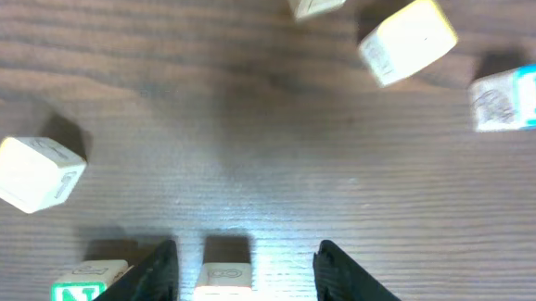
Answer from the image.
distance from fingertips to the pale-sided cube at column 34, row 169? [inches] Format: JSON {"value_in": 4.9}
